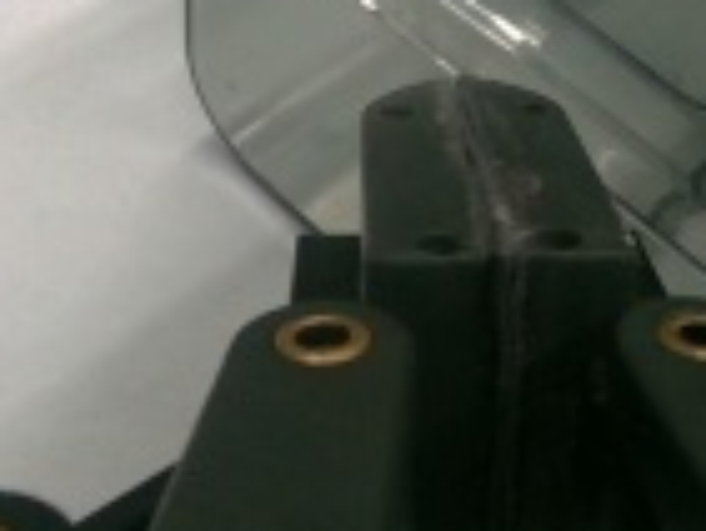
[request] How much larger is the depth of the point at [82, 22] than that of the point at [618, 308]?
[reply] 0.073 m behind.
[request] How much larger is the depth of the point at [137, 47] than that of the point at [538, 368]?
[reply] 0.071 m behind.
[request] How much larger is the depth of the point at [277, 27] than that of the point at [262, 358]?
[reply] 0.044 m behind.
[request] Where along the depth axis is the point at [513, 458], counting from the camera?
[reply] That's 0.087 m.
